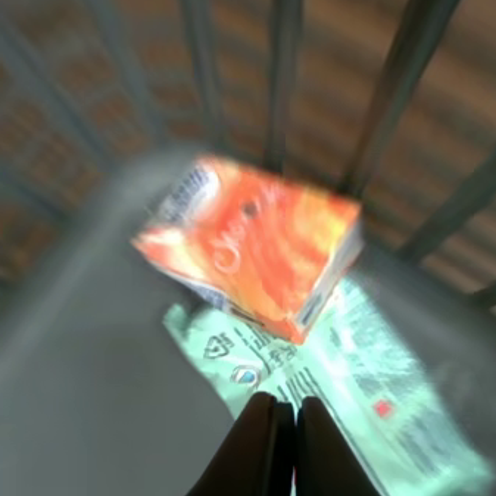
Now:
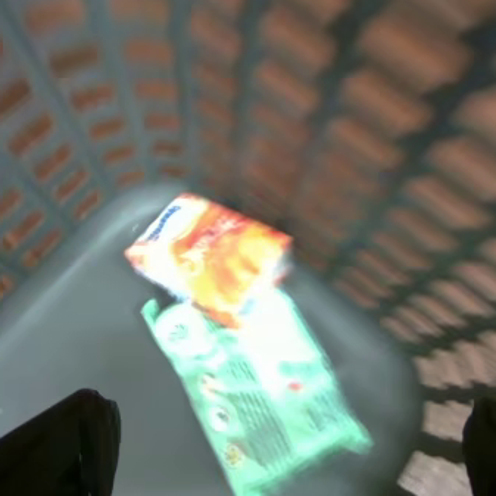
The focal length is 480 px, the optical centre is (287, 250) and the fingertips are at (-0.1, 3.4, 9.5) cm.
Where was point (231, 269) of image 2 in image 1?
[284, 259]
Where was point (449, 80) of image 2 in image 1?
out of view
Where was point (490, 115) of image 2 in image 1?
out of view
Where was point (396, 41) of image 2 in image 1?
out of view
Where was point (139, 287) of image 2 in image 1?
[158, 288]
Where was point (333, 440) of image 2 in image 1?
[446, 482]
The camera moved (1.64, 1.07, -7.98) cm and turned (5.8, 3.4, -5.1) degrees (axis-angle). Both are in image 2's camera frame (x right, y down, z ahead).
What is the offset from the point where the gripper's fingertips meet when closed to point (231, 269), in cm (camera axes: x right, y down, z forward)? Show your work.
Match in image 1: (284, 259)
Lens distortion: small
With the camera's turn undone = (284, 259) rotated by (-5.8, -3.4, 5.1) degrees = (252, 306)
Shift in y = 306 - 269 = 37 px
Pixels from centre = 306 - 250 = 56 px
Depth = (focal length · move down - pixels from centre · move ahead) / shift = (480 · 1.07 - 56 · (-7.98)) / 37 = (513.6 - (-446.88)) / 37 = 960.48 / 37 = 26.0 cm
Right of the camera = (x - centre x) · depth / focal length = (231 - 287) · 26.0 / 480 = -3.0 cm
Down from the camera = (y - centre y) · depth / focal length = (269 - 250) · 26.0 / 480 = 1.0 cm
From the fingertips = (right, down, depth) - fingertips = (-3.0, 1.0, 26.0) - (-0.1, 3.4, 9.5) = (-2.9, -2.4, 16.5) cm
Is that point where the fingertips would close? no
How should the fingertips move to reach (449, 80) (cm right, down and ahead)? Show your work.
Match in image 1: out of view, so can't triangulate
Estimated depth ≈ 13.5 cm
Right of the camera = (x - centre x) · depth / focal length = (449 - 287) · 13.5 / 480 = 4.6 cm
Down from the camera = (y - centre y) · depth / focal length = (80 - 250) · 13.5 / 480 = -4.8 cm
From the fingertips = (right, down, depth) - fingertips = (4.6, -4.8, 13.5) - (-0.1, 3.4, 9.5) = (4.7, -8.2, 4.0) cm
Is that point where the fingertips would close? no
